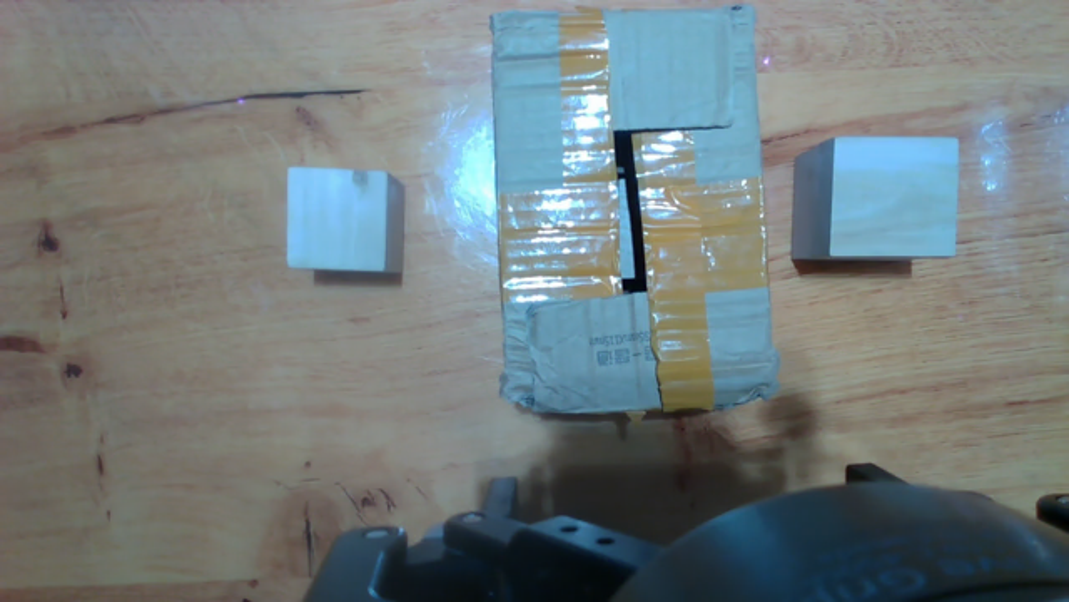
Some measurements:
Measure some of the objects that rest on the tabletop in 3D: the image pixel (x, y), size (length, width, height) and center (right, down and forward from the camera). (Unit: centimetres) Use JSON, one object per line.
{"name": "white wooden cube", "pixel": [856, 198], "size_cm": [6.4, 5.7, 6.1], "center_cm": [17.2, -5.0, 39.2]}
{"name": "white wooden cube", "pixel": [338, 219], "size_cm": [5.2, 5.0, 4.9], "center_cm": [-9.6, -4.1, 40.3]}

